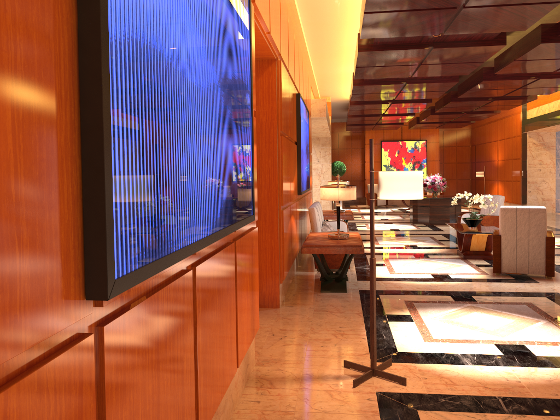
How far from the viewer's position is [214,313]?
2.32 m

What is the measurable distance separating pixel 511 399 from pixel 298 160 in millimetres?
4446

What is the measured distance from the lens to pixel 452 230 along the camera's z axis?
11.9 m

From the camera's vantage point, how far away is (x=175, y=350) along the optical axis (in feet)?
5.81

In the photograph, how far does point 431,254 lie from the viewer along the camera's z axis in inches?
331

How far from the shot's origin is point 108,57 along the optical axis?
3.77 feet

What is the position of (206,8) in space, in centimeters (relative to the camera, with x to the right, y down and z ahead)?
(-31, -77, 204)

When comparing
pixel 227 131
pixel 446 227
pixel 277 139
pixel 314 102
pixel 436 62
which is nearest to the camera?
pixel 227 131

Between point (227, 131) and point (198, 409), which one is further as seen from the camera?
point (227, 131)

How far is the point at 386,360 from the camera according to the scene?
368cm

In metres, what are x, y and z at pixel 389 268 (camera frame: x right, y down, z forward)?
(1.63, 1.16, 7.26)

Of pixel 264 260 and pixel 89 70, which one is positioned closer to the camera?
pixel 89 70

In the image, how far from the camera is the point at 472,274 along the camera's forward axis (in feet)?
22.0

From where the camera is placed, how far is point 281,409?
2.93m

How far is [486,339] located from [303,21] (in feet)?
21.2

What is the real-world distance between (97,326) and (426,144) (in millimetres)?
21410

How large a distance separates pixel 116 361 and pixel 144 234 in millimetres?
347

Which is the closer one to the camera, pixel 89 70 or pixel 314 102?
pixel 89 70

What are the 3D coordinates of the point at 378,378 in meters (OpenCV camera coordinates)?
(0.68, 1.30, 3.36)

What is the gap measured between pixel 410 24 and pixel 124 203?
223 inches

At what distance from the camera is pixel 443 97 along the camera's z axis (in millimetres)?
13690

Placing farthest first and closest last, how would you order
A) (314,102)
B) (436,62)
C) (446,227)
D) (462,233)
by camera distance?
(446,227) → (314,102) → (436,62) → (462,233)

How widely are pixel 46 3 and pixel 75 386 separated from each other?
84cm
